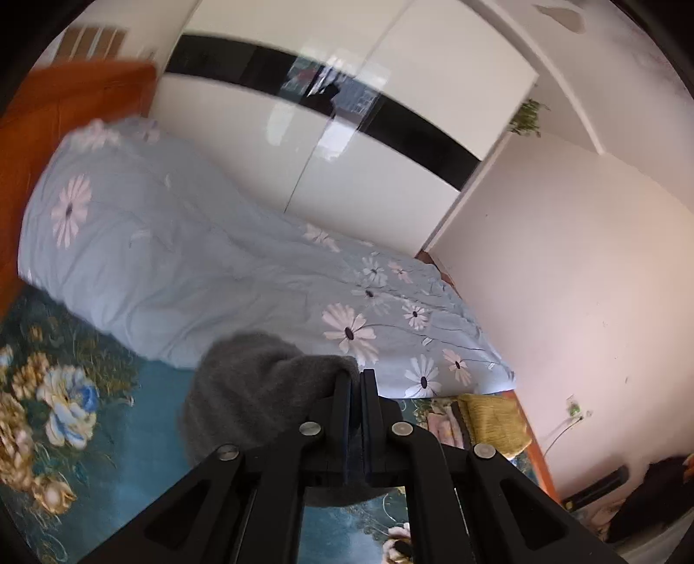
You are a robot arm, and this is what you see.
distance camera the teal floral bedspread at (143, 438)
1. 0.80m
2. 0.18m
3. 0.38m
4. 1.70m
3. 0.38m
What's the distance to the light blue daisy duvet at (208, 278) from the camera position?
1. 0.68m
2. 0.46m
1. 0.68m
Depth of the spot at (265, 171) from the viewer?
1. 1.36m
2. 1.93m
1. 1.36m
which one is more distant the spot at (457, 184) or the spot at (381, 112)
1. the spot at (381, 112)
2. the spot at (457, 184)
2. the spot at (457, 184)
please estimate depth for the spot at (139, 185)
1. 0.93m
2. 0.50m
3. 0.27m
2. 0.50m
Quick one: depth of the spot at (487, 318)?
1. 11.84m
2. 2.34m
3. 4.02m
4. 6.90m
2. 2.34m
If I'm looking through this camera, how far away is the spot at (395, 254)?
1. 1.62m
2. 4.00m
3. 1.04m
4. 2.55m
1. 1.62m
